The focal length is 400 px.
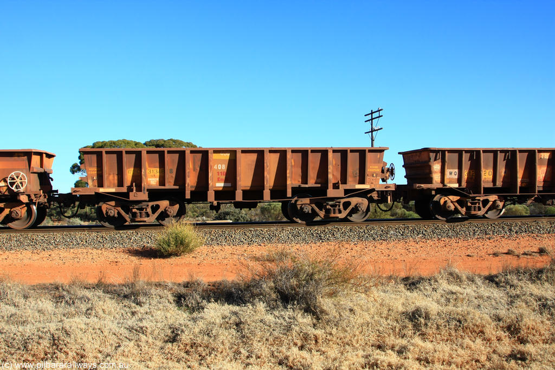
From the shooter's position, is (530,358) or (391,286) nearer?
(530,358)

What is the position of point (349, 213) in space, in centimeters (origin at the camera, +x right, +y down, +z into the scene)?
(258, 101, 1434)

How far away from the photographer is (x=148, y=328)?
5.29 m

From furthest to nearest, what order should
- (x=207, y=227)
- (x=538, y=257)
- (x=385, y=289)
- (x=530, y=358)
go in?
(x=207, y=227) > (x=538, y=257) > (x=385, y=289) > (x=530, y=358)

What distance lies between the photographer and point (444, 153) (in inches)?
565

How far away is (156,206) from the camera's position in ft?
45.4

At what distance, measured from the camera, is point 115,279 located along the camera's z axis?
7.85 metres

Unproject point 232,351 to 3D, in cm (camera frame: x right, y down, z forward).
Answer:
(-54, 202, 484)

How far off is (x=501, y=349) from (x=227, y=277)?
4.96 m

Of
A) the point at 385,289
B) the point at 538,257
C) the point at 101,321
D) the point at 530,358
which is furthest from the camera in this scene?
the point at 538,257

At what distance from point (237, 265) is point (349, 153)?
6672 millimetres

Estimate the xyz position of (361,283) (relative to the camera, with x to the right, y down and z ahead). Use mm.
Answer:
(1366, 1600, 6508)

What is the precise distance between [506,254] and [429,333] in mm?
6236

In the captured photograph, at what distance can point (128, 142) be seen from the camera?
37.2m

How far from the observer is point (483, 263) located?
30.5 feet

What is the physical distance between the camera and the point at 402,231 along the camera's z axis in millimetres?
12531

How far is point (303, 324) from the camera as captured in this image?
5.36 m

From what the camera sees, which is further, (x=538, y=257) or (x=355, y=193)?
(x=355, y=193)

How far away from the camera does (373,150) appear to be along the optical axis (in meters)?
14.3

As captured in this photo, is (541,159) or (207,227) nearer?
(207,227)

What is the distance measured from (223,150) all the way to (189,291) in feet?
24.6

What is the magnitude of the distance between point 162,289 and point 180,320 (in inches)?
60.1

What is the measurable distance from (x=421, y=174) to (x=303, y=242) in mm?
5996
